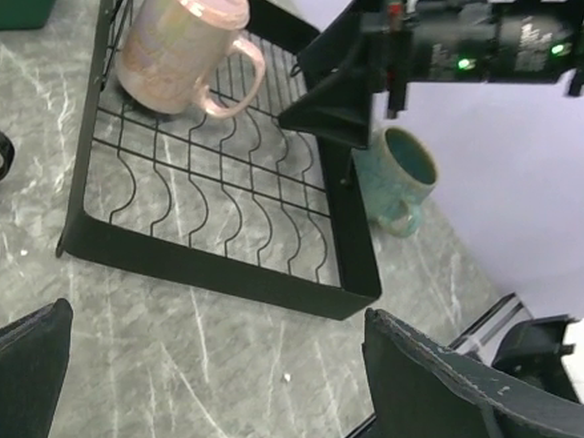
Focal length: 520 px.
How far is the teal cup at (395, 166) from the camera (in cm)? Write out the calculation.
Physical size ≈ 12.8 cm
Edges: (386, 128), (412, 233)
Size in the image = √((412 - 386)² + (233 - 128)²) = 108 px
Depth = focal length · physical size / size in the image = 520 · 12.8 / 108 = 61.6 cm
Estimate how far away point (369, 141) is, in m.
0.40
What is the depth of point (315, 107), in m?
0.40
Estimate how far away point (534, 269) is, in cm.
72.7
